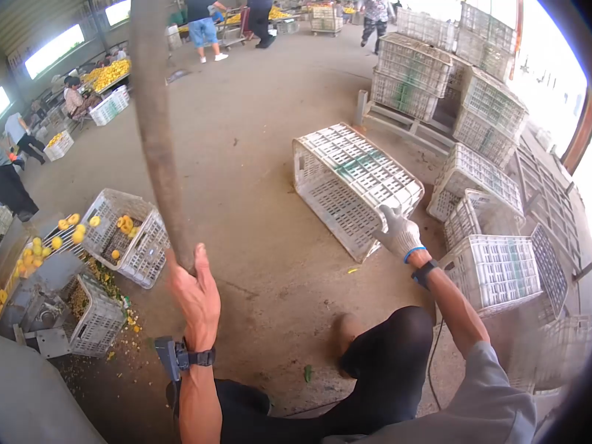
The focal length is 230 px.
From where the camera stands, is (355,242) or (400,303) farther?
(355,242)

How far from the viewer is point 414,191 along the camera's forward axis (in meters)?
0.768

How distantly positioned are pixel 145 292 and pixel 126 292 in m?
0.130

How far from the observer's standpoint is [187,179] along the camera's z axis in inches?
51.64

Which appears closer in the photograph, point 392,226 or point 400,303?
point 392,226

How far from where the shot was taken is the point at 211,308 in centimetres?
29.2

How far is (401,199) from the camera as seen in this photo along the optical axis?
745mm

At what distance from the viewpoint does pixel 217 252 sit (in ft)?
3.404

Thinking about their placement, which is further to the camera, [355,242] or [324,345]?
[355,242]

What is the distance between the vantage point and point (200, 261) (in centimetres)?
29.4

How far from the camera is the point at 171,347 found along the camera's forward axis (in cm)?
25.1

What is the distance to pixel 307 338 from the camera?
31.39 inches

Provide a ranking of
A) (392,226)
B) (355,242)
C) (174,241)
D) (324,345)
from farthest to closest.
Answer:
(355,242) → (324,345) → (392,226) → (174,241)

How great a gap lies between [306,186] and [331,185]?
0.444 ft

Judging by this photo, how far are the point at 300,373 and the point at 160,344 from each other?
2.148 feet

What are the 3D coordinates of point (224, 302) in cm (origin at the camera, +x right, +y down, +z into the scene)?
(-30.0, 34.6, 90.1)

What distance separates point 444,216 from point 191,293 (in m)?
1.323

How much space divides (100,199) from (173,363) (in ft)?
4.023

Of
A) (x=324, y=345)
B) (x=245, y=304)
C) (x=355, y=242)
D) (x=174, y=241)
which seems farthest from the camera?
(x=355, y=242)

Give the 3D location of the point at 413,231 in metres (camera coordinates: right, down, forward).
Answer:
(0.288, 0.022, 0.503)

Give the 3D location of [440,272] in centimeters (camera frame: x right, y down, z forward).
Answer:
(31.1, 10.6, 40.8)

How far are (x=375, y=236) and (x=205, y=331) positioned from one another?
1.530ft

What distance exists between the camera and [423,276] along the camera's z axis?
44.1 cm
